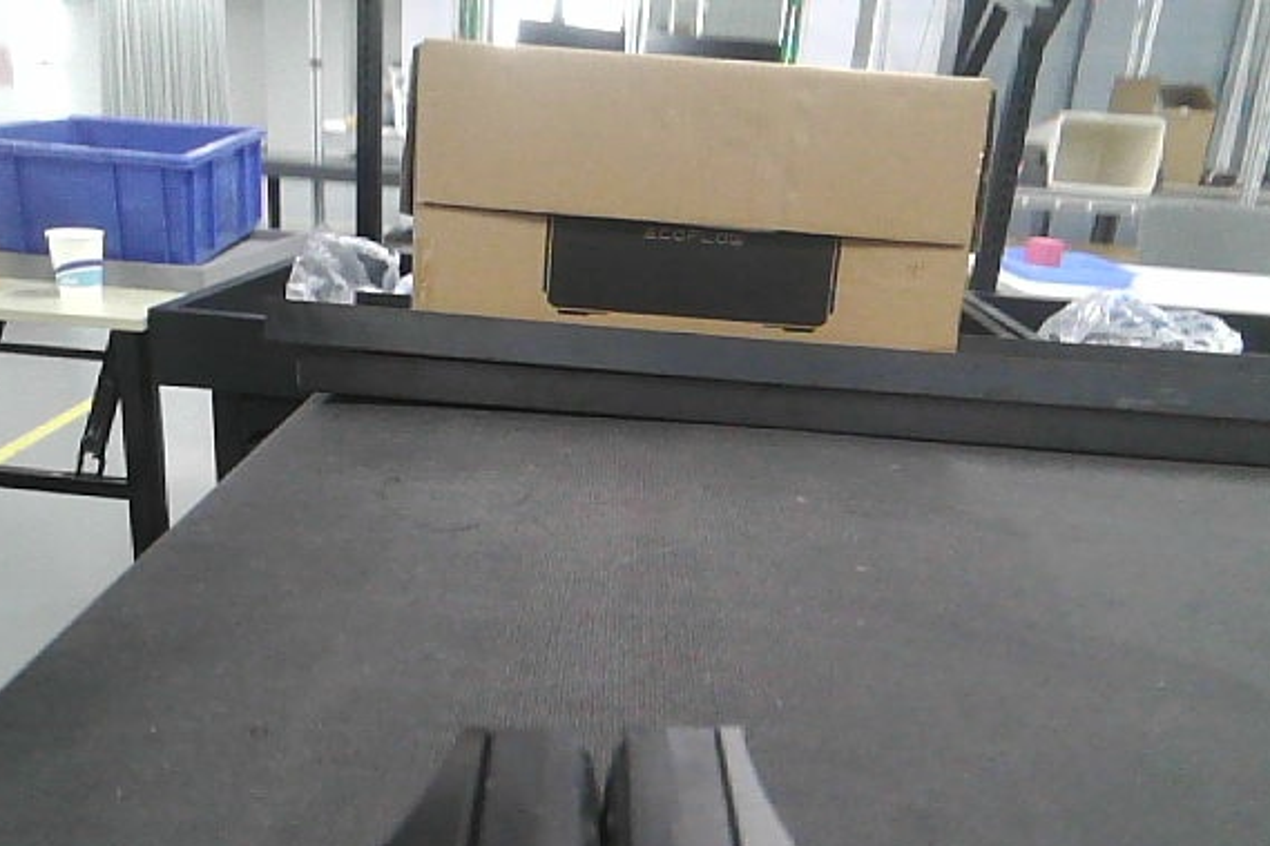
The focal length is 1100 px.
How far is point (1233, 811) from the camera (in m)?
0.450
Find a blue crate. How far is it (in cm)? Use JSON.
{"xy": [168, 188], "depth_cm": 129.8}
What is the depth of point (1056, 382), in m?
0.888
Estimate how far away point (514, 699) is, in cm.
50.1
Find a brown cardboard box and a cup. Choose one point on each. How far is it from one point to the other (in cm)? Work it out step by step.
Brown cardboard box: at (737, 155), depth: about 87.5 cm
Cup: at (79, 266), depth: about 126.6 cm
Difference across the image: about 69.6 cm
Depth difference = 126.6 - 87.5 = 39.1 cm
Straight-line distance = sqrt(difference across the image^2 + depth difference^2) = sqrt(69.6^2 + 39.1^2) = 79.8 cm
